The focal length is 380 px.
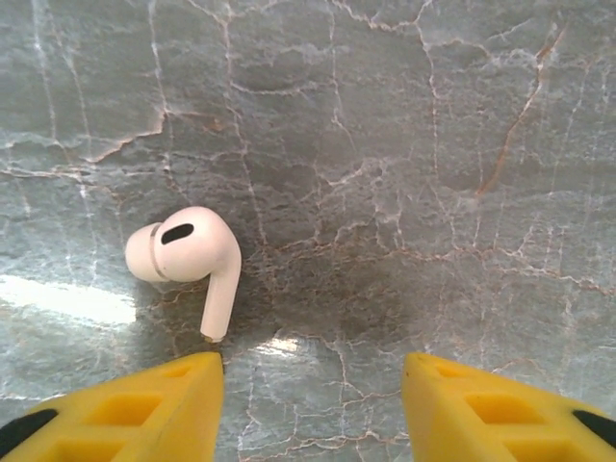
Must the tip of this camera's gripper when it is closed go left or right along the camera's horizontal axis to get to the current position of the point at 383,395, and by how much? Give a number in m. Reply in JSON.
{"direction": "right", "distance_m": 0.020}

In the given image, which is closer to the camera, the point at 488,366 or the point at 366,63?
the point at 366,63

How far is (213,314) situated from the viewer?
0.090 metres

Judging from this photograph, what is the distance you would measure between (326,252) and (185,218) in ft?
0.112

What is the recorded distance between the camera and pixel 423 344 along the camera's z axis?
105 mm

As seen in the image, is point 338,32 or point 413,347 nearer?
point 338,32

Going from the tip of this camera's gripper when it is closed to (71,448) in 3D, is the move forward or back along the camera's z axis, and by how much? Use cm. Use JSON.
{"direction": "back", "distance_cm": 3.6}

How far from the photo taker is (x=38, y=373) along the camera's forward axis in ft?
0.299

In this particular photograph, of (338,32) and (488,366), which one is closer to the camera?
(338,32)

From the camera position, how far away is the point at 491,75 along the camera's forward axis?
0.284ft

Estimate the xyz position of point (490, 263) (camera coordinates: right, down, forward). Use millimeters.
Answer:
(48, 9, 100)

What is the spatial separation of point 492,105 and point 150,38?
0.077 m

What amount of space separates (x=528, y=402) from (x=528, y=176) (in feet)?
0.181

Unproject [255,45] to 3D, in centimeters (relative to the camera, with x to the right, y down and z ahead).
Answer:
(-1.2, -3.8, 7.8)

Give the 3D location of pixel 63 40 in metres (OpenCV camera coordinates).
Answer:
(-0.049, -0.037, 0.073)

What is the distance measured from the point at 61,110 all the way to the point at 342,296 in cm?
7.5

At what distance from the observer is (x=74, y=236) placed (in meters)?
0.083

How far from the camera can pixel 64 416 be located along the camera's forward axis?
0.062 meters

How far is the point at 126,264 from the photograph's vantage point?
0.087 metres

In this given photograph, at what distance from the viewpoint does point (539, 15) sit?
0.277ft

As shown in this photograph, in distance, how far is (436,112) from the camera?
0.087 meters

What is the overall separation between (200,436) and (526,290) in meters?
0.091

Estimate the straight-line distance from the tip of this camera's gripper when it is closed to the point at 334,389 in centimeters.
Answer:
1.6

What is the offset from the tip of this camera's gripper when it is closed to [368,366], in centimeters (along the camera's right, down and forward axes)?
(1.5, 0.3, 1.1)

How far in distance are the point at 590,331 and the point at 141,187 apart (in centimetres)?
13.1
